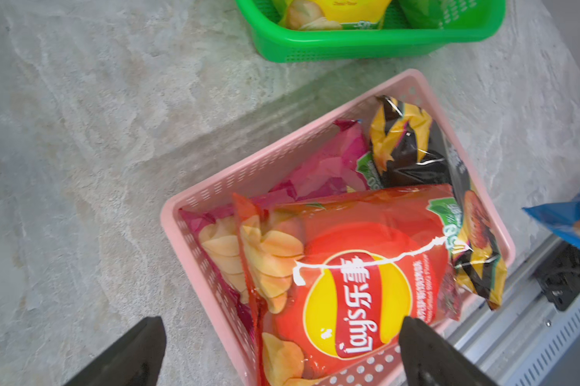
By how much should the gripper move forward to bring its tips level with the magenta bag at (320, 170), in cm? Round it. Number only. Answer: 18
tool tip to the black bag at (411, 145), in tool frame
In cm, please. Round it. Number only. Use signs: + is right and up and forward. Answer: (12, 0, 17)
Say whether the magenta bag at (320, 170) is left of the gripper. Return a boolean. Answer: False
how far left-right is the pink basket at (204, 193) relative to the hand
In cm, please. Round it. Number only. Positive means right. Answer: -8
How much farther forward along the tool axis is the pink basket at (204, 193) than the fingertips, in cm? Round it. Number only. Answer: 16
